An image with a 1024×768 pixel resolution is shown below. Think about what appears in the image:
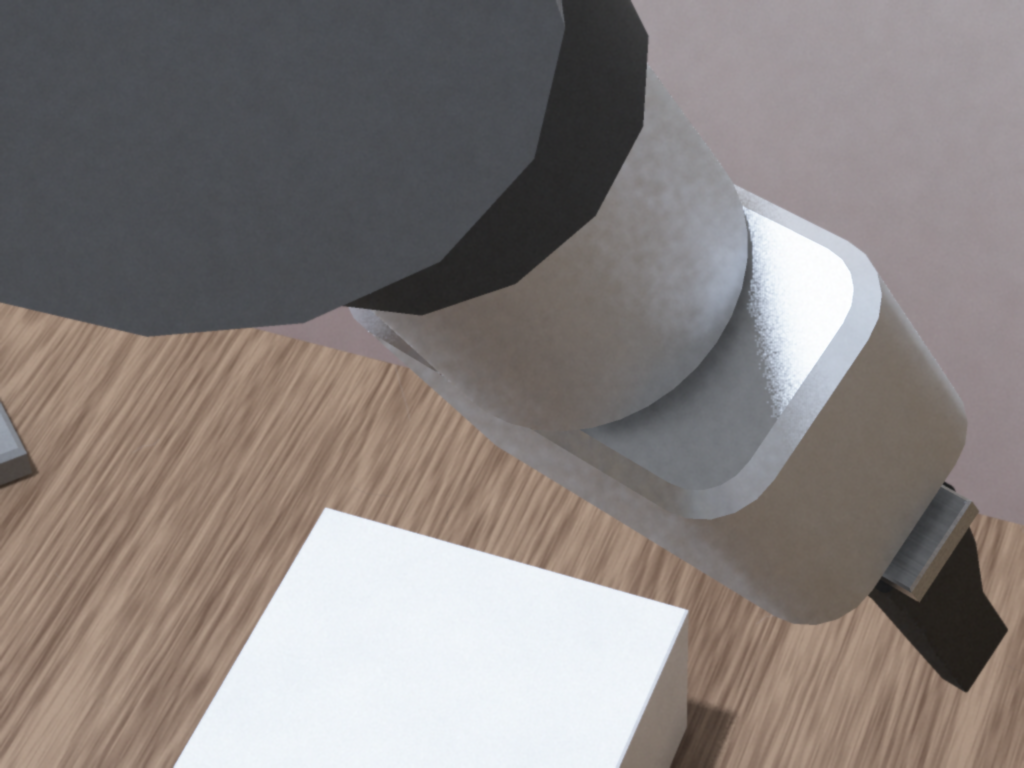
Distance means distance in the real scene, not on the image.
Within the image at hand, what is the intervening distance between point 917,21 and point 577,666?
36.1 cm

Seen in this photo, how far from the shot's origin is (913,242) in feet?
3.465

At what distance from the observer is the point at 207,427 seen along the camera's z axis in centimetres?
87.6

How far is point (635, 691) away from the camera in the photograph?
2.355 ft

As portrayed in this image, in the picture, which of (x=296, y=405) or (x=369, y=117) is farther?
(x=296, y=405)

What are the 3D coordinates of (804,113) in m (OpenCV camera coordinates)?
(0.119, -0.110, 1.029)

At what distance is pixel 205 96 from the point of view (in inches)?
10.30

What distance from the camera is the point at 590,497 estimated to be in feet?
1.413

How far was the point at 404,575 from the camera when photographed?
75.0 centimetres

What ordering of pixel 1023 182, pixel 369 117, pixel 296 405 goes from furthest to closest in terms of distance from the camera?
pixel 1023 182, pixel 296 405, pixel 369 117

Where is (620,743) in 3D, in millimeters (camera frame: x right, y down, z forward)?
(30, 100, 706)

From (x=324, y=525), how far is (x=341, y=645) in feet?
0.152

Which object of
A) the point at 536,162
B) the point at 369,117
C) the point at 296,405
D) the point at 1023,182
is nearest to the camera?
the point at 369,117

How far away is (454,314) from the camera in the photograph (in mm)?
344

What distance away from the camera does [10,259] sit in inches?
10.86

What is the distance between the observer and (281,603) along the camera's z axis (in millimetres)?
745

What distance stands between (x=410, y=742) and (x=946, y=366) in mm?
460

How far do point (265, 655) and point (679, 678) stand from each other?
0.402 feet

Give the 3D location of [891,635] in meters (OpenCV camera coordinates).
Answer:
(0.120, 0.080, 0.802)

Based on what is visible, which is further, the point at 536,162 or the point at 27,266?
the point at 536,162

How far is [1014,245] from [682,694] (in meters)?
0.350

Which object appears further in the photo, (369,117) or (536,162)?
(536,162)

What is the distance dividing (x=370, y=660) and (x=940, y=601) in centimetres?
30.7
